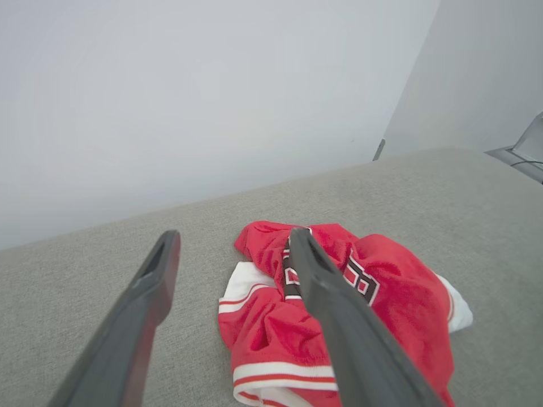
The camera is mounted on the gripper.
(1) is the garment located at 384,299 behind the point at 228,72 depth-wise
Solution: No.
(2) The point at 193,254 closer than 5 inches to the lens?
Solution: No.
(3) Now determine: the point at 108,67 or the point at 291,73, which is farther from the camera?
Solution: The point at 291,73.
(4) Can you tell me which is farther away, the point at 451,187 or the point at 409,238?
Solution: The point at 451,187.
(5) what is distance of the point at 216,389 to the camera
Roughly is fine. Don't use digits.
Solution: Nine inches.
